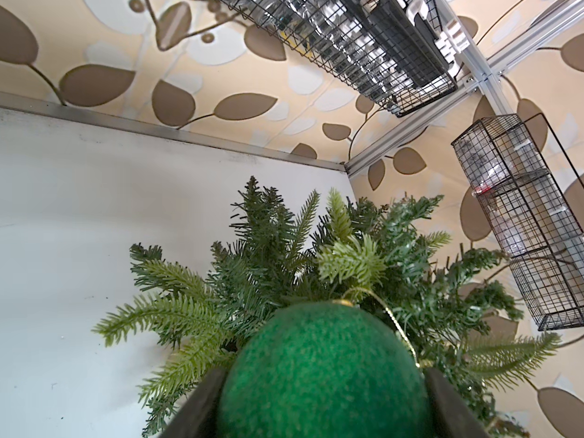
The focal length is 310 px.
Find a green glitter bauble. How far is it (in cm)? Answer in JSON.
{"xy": [324, 416], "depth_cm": 6.6}
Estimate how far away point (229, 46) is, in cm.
45.2
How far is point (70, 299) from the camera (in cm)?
35.2
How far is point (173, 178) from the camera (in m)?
0.51
